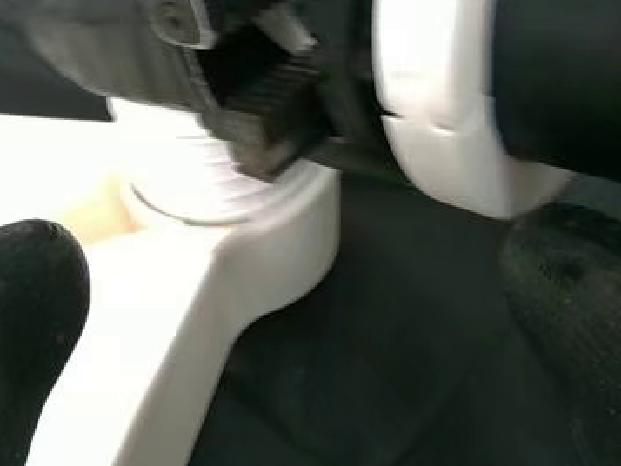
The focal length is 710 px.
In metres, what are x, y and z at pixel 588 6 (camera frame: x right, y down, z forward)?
(0.030, -0.025, 0.079)

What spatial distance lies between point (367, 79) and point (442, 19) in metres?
0.016

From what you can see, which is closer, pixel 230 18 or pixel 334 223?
pixel 230 18

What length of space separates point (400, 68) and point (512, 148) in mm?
18

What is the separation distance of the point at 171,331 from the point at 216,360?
0.028 meters

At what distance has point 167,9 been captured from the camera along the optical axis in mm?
99

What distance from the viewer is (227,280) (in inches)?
7.79

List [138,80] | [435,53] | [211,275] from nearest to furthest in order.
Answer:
[435,53] → [138,80] → [211,275]

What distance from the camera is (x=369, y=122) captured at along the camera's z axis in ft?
0.338

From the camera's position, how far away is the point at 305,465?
19.7 cm

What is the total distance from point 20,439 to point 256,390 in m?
0.141

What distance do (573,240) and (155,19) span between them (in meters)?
0.065

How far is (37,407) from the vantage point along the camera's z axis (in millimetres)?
81

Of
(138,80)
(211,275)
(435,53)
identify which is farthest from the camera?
(211,275)

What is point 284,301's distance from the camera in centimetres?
21.5

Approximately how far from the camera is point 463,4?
0.272ft

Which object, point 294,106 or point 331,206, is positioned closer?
point 294,106

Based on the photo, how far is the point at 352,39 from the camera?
0.096 meters

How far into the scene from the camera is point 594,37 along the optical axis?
0.261ft

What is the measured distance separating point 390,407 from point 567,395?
4.78 inches

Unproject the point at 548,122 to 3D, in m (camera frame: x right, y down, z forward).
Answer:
(0.028, -0.013, 0.087)

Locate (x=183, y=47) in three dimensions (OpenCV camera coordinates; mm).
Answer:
(-19, -28, 104)

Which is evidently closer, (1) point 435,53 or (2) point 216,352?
(1) point 435,53
